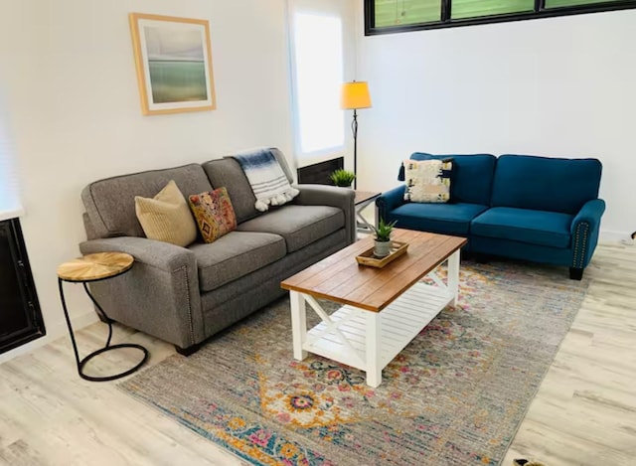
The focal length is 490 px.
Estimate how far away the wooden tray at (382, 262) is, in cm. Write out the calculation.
Edge pixels: (356, 261), (408, 246)
Real size ≈ 31.0 cm
Size in the image = √((408 − 356)² + (261 − 246)²) = 54 px
Distance = focal length × real size / size in the image = 490 × 31.0 / 54 = 281.3 cm
